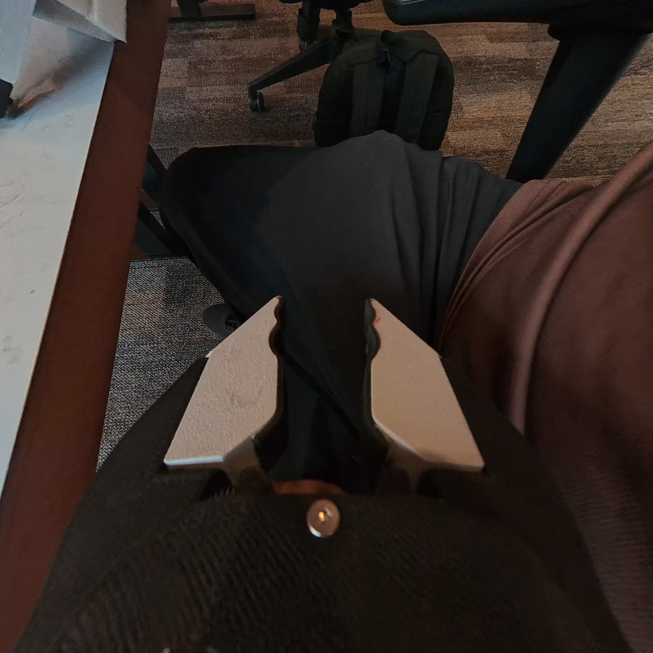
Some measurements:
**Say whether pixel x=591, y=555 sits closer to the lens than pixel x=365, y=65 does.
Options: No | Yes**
Yes

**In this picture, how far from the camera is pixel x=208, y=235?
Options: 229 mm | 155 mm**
229 mm

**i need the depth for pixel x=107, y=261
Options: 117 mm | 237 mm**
117 mm

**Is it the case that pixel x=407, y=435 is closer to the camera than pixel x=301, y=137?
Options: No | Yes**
Yes

